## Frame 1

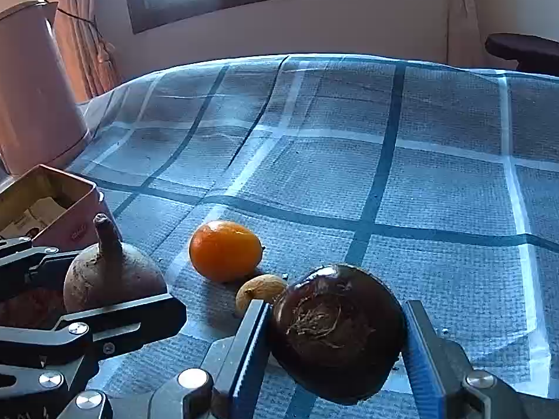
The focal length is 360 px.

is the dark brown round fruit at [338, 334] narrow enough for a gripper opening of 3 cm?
No
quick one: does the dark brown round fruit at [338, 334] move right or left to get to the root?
left
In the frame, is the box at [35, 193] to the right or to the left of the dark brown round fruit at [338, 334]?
left
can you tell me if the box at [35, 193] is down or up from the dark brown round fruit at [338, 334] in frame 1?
up
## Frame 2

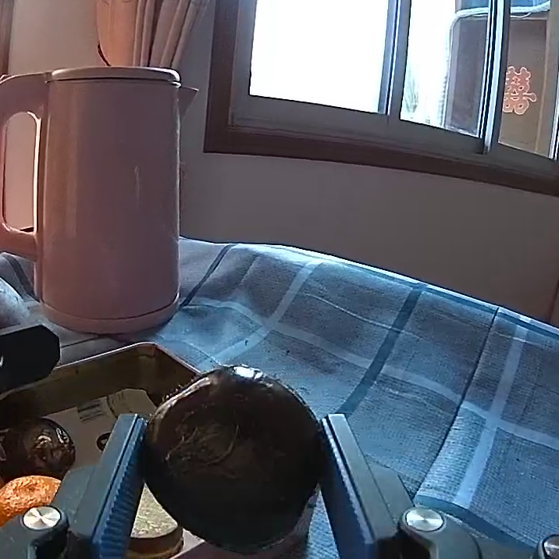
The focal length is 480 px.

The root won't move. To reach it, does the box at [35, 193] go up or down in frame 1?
down
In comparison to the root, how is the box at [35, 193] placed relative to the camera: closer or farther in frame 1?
farther
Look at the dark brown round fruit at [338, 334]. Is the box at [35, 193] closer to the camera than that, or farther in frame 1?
farther
